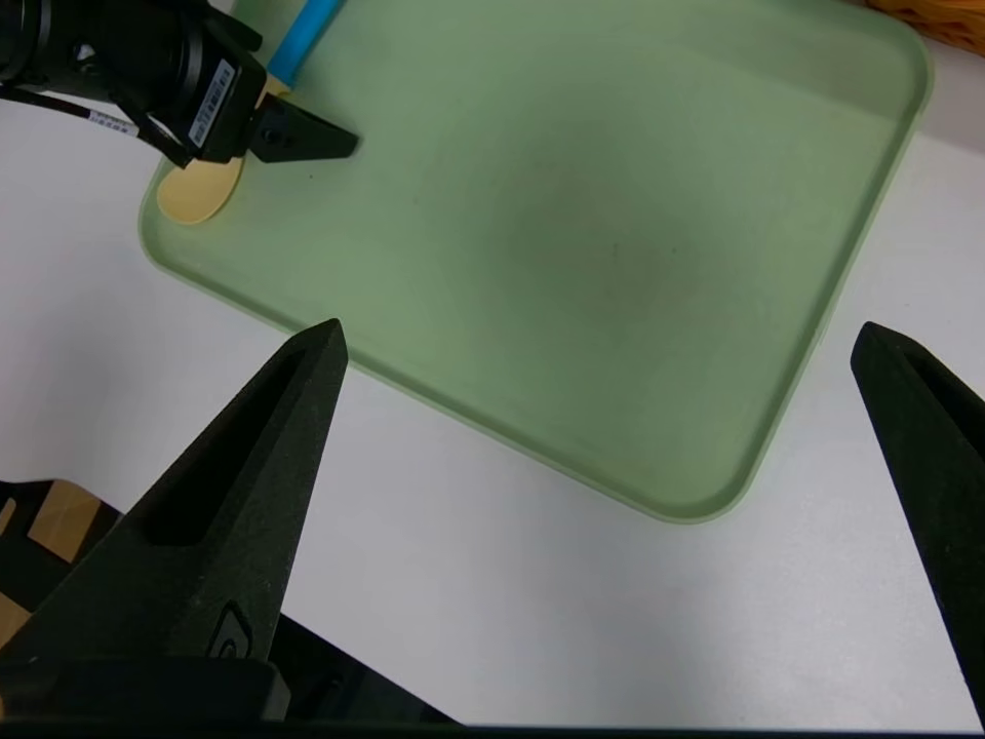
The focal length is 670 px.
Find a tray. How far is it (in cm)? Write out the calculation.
Location: (573, 244)
Opposite edges: (314, 53), (833, 296)
Apparent span = sqrt((833 - 314)^2 + (296 - 53)^2) = 573 px
Physical span ≈ 32.2 cm
Distance from the camera = focal length * physical span / apparent span = 670 * 32.2 / 573 = 37.7 cm
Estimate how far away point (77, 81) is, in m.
0.267
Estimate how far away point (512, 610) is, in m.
0.341
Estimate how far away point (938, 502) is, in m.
0.089
